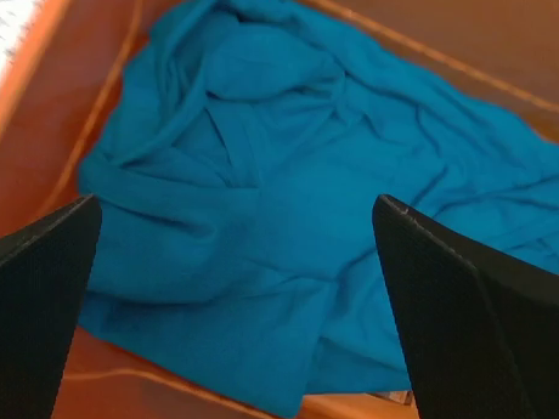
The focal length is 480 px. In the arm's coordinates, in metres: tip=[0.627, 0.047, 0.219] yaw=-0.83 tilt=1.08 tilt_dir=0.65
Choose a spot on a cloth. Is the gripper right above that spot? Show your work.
Cloth: pixel (261, 125)
Where the gripper would land: (201, 221)
Error right in the image ≈ 0.041 m
Error up in the image ≈ 0.063 m
Image right, in the arm's axes = (cos(yaw), sin(yaw)) = (cos(-0.83), sin(-0.83)) = (0.675, -0.738)
Image up, in the arm's axes = (-sin(yaw), cos(yaw)) = (0.738, 0.675)
Move = error right × image right + error up × image up = 0.041 × (0.675, -0.738) + 0.063 × (0.738, 0.675) = (0.074, 0.012) m
Goal = tip + move = (0.627, 0.047) + (0.074, 0.012) = (0.701, 0.059) m
Distance to move = √(0.074² + 0.012²) = 0.075 m
Lined up (within 0.02 m)? 0.075 ≥ 0.02, so no
